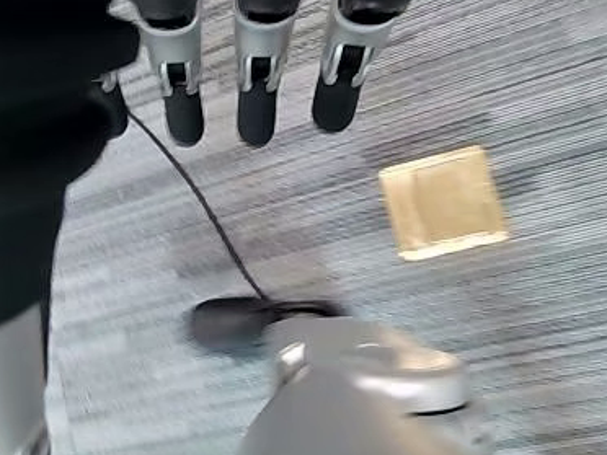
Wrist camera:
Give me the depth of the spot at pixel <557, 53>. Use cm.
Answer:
61.7 cm
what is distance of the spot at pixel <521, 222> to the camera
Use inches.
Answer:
23.7 in
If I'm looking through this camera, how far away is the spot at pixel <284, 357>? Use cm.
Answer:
39.2 cm
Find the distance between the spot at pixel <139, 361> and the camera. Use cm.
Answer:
59.3 cm
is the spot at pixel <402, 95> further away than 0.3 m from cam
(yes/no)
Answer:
Yes
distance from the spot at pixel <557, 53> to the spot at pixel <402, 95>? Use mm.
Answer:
162 mm
